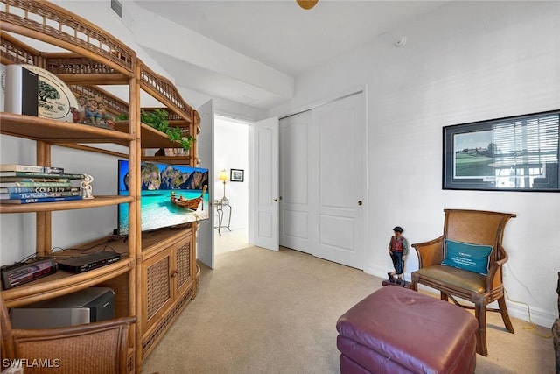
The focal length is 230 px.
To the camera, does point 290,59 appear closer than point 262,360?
No

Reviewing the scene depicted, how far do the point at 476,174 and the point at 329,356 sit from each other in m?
2.16

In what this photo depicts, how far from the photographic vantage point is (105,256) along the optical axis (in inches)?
54.4

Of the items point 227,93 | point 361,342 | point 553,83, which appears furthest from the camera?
point 227,93

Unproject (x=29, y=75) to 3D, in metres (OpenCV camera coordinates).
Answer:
(-1.14, -0.51, 1.06)

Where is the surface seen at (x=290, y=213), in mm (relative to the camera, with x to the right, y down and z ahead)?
(207, 496, 4414)

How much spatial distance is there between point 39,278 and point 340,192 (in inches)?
127

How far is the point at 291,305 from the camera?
2334 millimetres

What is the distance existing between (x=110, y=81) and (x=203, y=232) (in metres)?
2.55

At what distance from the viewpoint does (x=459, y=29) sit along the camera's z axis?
7.86 ft

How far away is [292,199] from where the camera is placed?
437 centimetres

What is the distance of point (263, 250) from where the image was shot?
4.32 metres

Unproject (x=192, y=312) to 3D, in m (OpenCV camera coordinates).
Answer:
(-0.83, 1.19, 2.21)

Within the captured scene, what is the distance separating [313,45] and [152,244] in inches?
125

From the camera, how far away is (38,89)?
111cm

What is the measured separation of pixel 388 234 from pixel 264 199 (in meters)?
2.27

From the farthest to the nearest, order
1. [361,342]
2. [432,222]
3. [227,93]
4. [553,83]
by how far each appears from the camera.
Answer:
[227,93]
[432,222]
[553,83]
[361,342]

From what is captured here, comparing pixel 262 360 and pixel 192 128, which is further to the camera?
pixel 192 128

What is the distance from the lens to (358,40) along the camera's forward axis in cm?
313

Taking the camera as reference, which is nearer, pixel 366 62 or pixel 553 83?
pixel 553 83

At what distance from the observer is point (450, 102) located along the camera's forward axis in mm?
2461

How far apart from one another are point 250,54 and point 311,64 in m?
0.98

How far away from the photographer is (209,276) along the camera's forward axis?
309 cm
